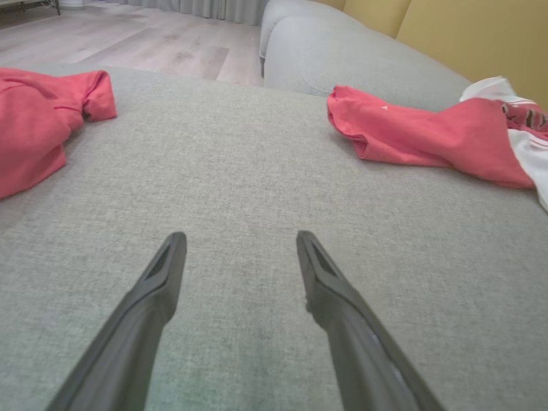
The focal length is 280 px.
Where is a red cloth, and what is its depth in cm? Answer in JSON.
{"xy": [456, 137], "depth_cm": 22.0}
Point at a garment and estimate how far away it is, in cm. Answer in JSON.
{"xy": [492, 137], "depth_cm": 21.4}
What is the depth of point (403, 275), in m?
0.156
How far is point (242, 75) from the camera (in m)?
1.637
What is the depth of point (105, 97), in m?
0.233
